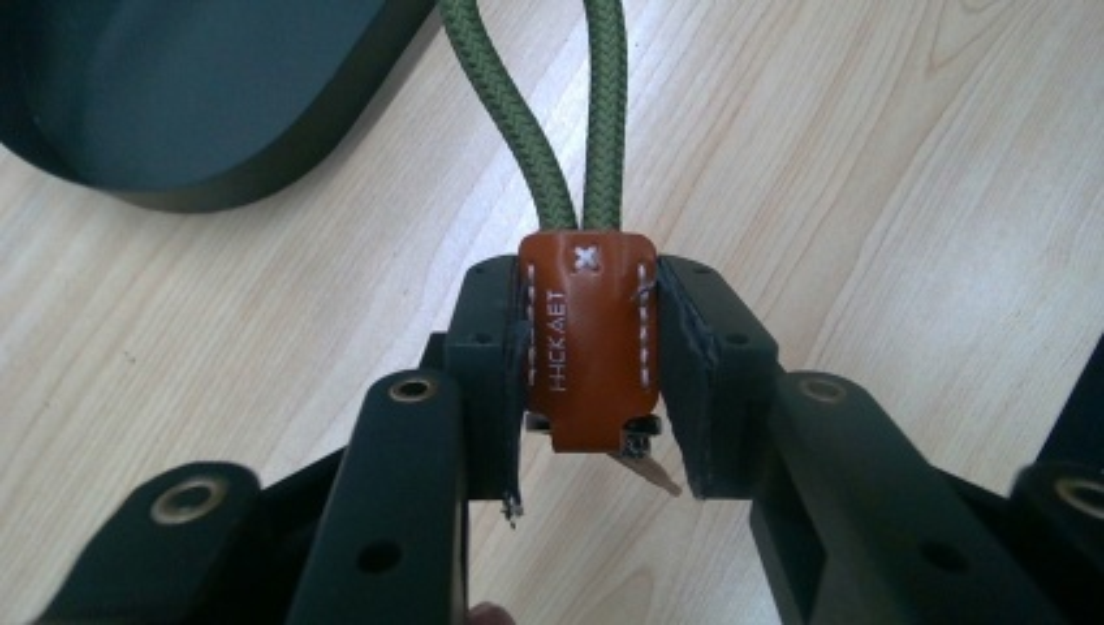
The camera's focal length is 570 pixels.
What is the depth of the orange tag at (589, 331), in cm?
9.9
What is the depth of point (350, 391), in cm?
21.7
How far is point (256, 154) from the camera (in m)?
0.196
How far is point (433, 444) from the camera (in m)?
0.067
